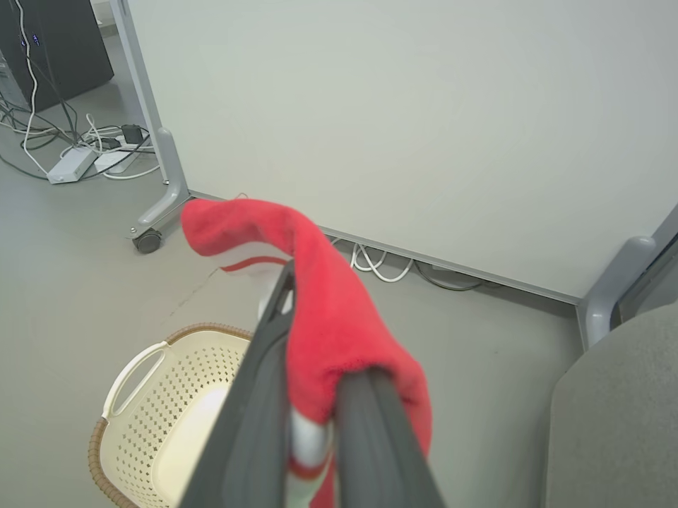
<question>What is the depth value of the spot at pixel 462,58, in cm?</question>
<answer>48.7cm</answer>
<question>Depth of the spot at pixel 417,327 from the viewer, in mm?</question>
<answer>700mm</answer>
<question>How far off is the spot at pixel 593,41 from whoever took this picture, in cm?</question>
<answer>42.5cm</answer>
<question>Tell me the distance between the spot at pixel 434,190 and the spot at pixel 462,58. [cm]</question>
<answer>21.5cm</answer>
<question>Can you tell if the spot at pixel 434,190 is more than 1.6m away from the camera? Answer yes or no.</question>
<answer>no</answer>
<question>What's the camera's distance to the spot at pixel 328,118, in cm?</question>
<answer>61.5cm</answer>
